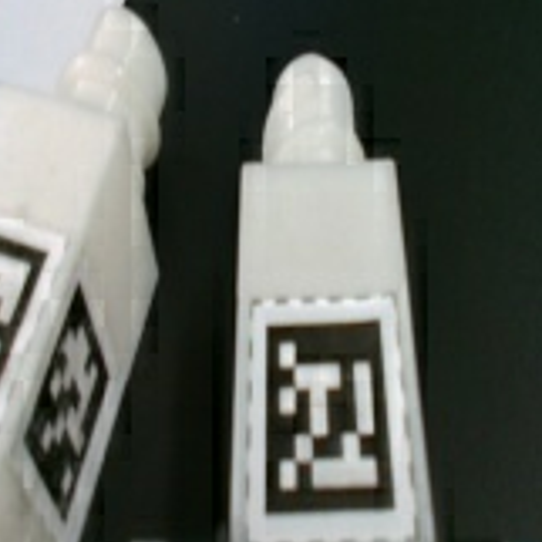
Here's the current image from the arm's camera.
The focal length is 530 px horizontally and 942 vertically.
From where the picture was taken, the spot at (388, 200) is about 94 mm away.
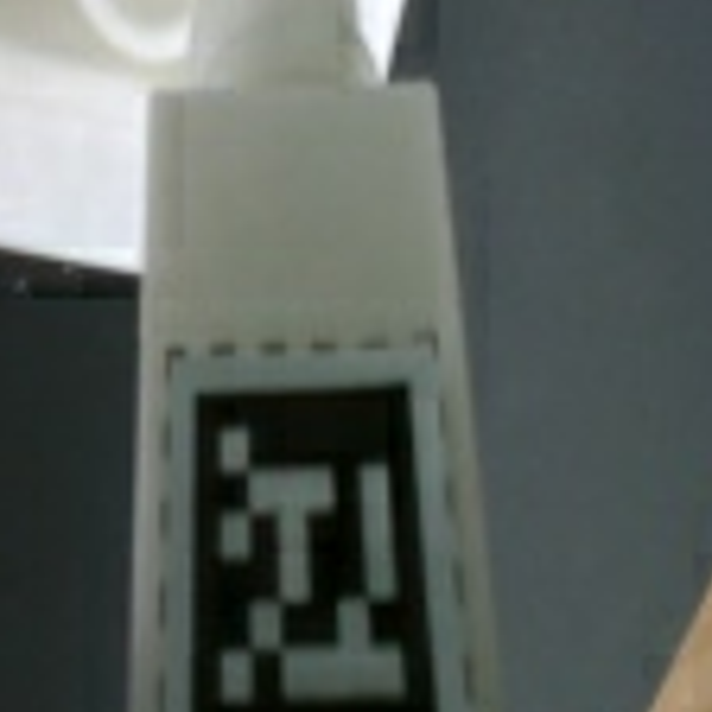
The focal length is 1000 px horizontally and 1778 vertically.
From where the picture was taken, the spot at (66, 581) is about 273 mm away.
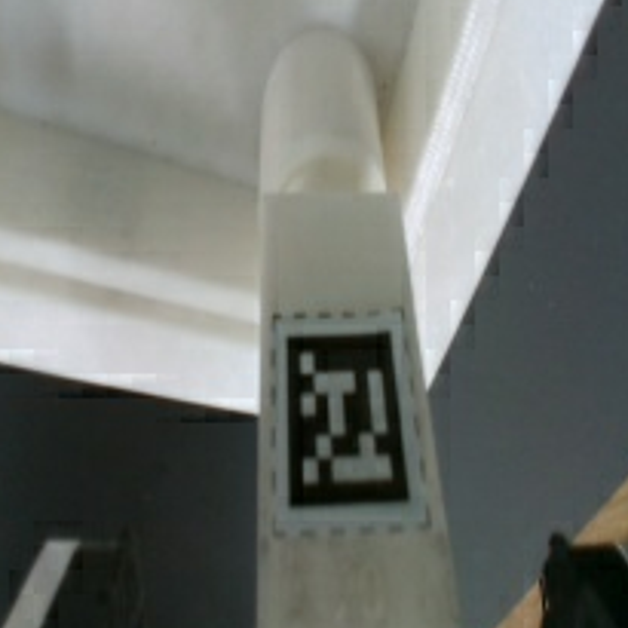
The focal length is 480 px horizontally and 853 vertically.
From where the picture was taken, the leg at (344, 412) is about 86 mm away.
